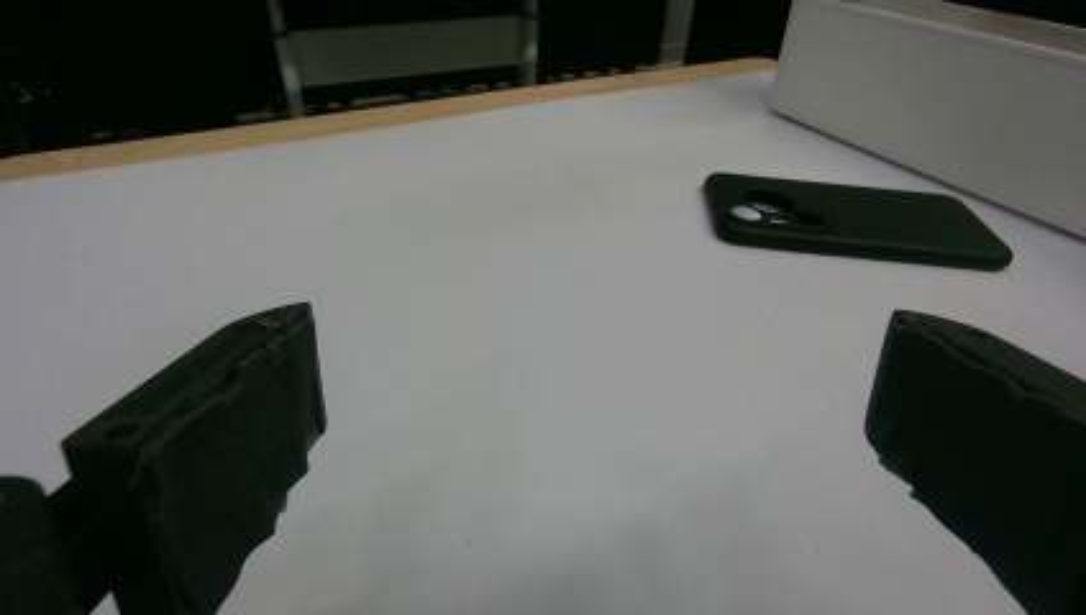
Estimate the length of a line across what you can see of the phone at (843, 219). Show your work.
Real size: about 16.6 cm
Endpoints: (710, 206), (998, 236)
Size in the image = sqrt((998 - 710)^2 + (236 - 206)^2) = 290 px
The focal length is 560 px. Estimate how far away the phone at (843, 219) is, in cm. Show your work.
Depth = focal length * real size / size in the image = 560 * 16.6 / 290 = 32.1 cm
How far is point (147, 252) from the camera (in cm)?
27.9
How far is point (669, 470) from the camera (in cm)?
19.5
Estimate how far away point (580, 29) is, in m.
2.34
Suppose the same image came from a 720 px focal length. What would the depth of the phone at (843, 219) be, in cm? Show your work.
Depth = focal length * real size / size in the image = 720 * 16.6 / 290 = 41.2 cm
